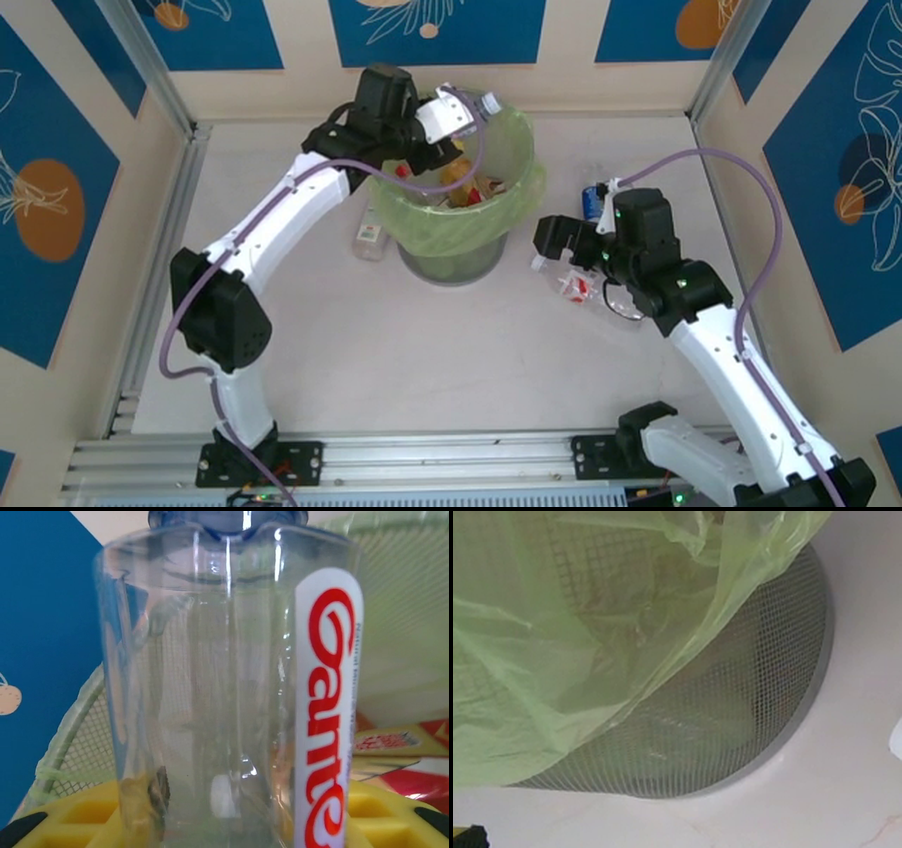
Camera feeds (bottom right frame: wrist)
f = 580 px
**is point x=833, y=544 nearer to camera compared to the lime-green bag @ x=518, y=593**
no

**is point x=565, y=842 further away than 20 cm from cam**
yes

